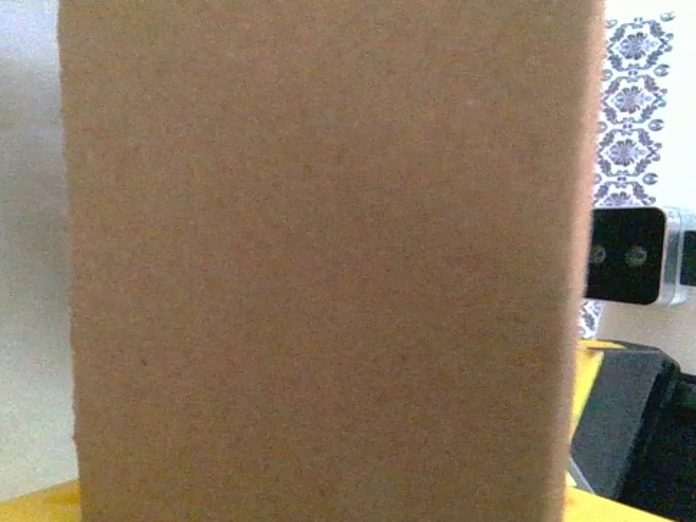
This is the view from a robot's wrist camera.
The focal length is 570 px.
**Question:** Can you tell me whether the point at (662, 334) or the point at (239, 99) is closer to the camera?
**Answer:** point at (239, 99)

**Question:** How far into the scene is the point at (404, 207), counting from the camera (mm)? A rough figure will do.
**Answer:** 53

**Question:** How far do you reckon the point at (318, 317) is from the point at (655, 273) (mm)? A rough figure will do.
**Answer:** 222

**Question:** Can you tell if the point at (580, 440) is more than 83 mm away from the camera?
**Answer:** yep

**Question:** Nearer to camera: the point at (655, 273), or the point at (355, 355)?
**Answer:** point at (355, 355)

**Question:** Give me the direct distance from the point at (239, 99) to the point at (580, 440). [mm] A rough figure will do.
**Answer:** 173

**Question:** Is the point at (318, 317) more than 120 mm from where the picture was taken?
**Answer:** nope

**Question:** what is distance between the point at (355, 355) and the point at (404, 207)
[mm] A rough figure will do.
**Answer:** 15

